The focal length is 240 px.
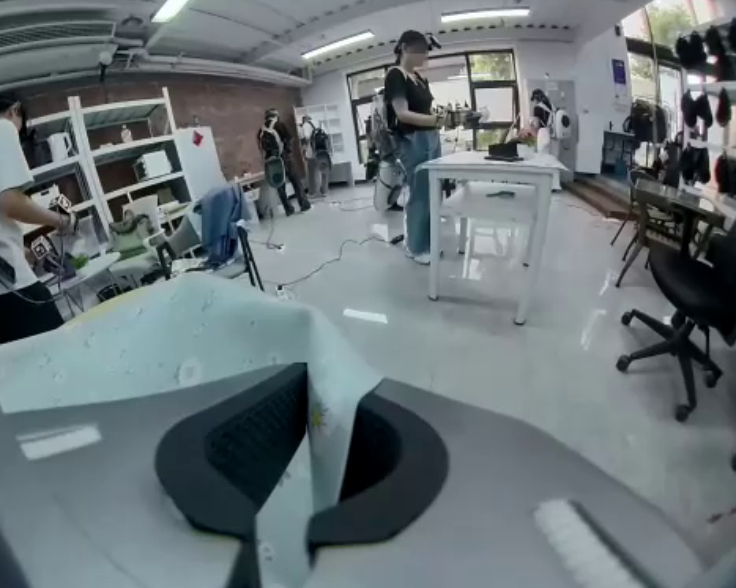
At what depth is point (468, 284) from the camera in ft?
5.10

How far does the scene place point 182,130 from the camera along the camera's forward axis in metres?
1.65

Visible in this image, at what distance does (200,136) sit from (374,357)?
9.542 ft

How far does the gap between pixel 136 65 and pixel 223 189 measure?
101.66 inches

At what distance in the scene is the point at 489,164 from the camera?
34.75 inches

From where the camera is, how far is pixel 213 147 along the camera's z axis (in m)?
2.10

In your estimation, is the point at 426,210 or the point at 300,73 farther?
the point at 300,73

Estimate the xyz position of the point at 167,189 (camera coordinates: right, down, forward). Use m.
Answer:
(-2.195, -1.107, 1.869)

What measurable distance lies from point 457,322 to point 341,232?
65.46 inches

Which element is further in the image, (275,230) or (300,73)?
(300,73)

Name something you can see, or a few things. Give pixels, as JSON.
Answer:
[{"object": "black office chair", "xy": [717, 284]}]

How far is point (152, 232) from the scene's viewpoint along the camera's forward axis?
1.44 m

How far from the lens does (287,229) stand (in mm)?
2771

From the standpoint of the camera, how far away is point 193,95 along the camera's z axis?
6.540ft

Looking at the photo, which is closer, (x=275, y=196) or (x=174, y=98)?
(x=174, y=98)

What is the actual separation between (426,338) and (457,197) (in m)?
0.76

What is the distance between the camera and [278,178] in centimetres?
295.0

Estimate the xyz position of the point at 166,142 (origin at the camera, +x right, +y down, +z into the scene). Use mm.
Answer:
(-2083, -1559, 1596)
